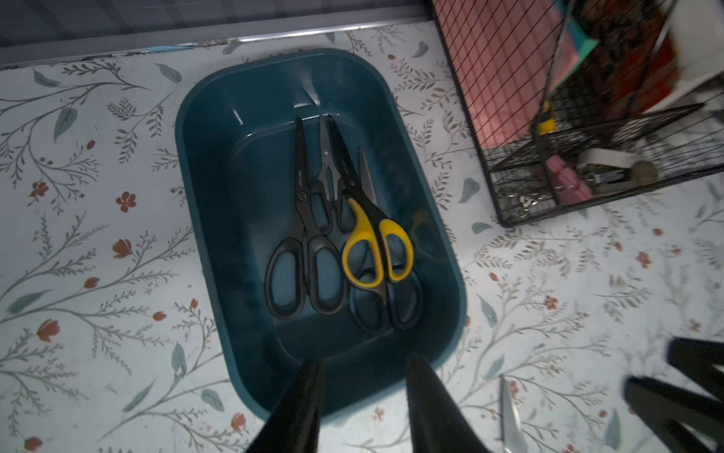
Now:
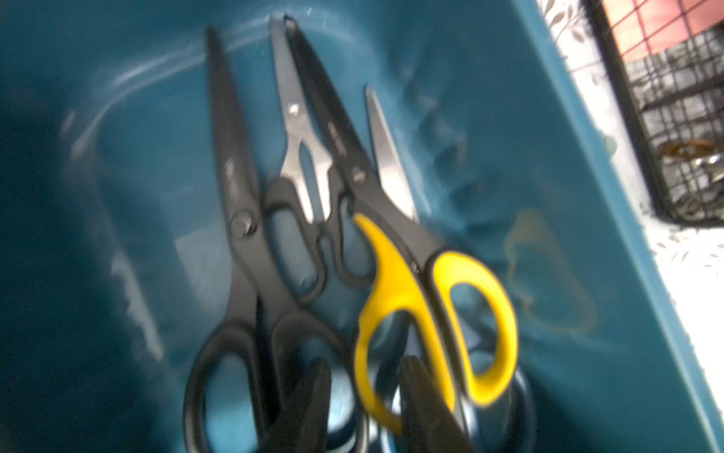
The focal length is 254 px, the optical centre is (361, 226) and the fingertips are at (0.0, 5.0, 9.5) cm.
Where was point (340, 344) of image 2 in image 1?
[337, 253]
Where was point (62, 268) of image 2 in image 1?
[226, 203]
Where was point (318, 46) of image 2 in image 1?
[340, 128]
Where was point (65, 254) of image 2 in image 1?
[227, 198]
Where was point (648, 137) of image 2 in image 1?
[493, 184]
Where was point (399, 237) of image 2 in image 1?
[367, 210]
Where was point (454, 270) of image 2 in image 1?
[389, 227]
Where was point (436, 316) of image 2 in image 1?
[379, 244]
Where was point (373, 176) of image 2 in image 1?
[359, 184]
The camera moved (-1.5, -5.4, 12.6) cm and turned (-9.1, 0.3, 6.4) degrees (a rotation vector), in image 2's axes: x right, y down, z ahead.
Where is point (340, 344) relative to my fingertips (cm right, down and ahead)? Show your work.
Match in image 1: (337, 253)
Lens distortion: small
With the camera's turn undone = (337, 253) rotated by (9.1, -0.3, -6.4) degrees = (337, 215)
Disparity in y = 215 - 344 = -129 px
Pixels from centre = 215 - 226 = -11 px
Depth = (focal length · move down - pixels from centre · move ahead) / disparity = (254 · (-5.4) - (-11) · 12.6) / (-129) = (-1371.6 - (-138.6)) / (-129) = -1233 / (-129) = 9.6 cm
Right of the camera ≈ -0.8 cm
Down from the camera ≈ 4.1 cm
Offset = (right, down, depth) - fingertips = (-0.8, 4.1, 9.6) - (0.0, 5.0, 9.5) = (-0.8, -0.9, 0.1) cm
Is that point where the fingertips would close? yes
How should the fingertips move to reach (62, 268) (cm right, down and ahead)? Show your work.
Match in image 1: (226, 203)
Lens distortion: small
With the camera's turn undone = (226, 203) rotated by (9.1, -0.3, -6.4) degrees = (217, 177)
Disparity in x = 217 - 62 = 155 px
Pixels from centre = 217 - 361 = -144 px
Depth = (focal length · move right - pixels from centre · move ahead) / disparity = (254 · (-1.5) - (-144) · 12.6) / 155 = (-381 - (-1814.4)) / 155 = 1433.4 / 155 = 9.2 cm
Right of the camera = (x - centre x) · depth / focal length = (62 - 361) · 9.2 / 254 = -10.8 cm
Down from the camera = (y - centre y) · depth / focal length = (268 - 226) · 9.2 / 254 = 1.5 cm
Offset = (right, down, depth) - fingertips = (-10.8, 1.5, 9.2) - (0.0, 5.0, 9.5) = (-10.8, -3.5, -0.3) cm
Is that point where the fingertips would close? no
